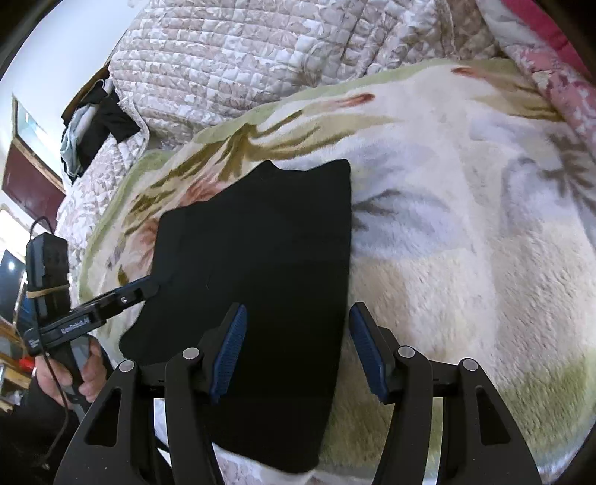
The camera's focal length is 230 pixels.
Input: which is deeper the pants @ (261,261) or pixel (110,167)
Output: pixel (110,167)
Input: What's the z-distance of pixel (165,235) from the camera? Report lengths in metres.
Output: 0.218 m
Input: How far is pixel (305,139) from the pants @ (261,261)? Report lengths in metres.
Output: 0.163 m
